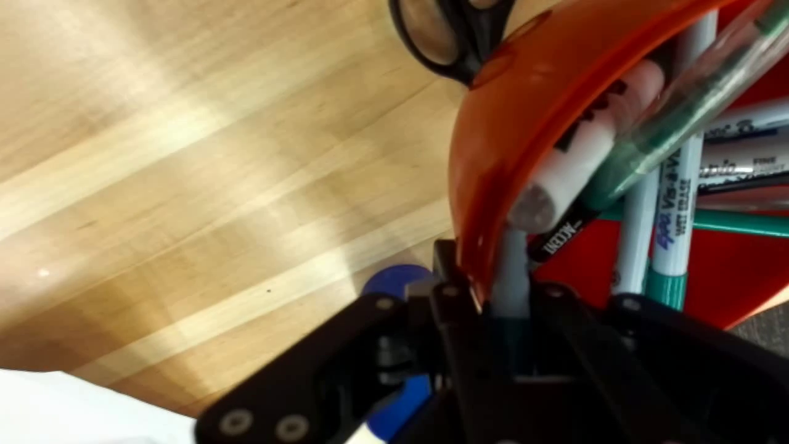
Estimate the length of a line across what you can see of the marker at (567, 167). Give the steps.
Physical size: about 5.8 cm
Edges: (520, 227), (652, 60)
Size in pixels = sqrt((652 - 520)^2 + (227 - 60)^2) = 213 px
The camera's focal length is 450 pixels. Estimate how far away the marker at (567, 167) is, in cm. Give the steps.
Distance from the camera = focal length * physical size / size in pixels = 450 * 5.8 / 213 = 12.3 cm
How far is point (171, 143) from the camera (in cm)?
25.0
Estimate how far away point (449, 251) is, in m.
0.157
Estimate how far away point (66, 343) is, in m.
0.311
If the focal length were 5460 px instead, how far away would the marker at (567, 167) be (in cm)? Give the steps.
Distance from the camera = focal length * physical size / size in pixels = 5460 * 5.8 / 213 = 148.7 cm
